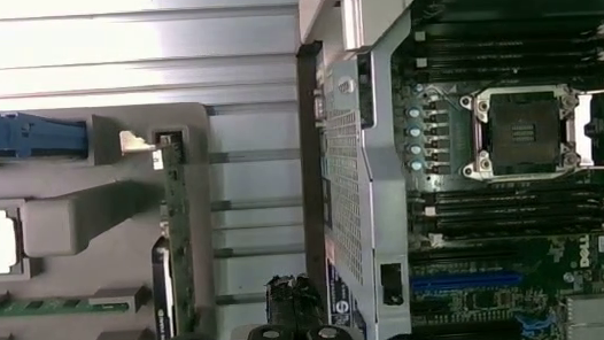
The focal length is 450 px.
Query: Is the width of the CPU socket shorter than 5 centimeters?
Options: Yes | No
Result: No
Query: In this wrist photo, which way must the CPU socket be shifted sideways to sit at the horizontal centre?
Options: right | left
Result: left
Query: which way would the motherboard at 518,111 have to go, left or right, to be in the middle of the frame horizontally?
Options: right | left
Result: left
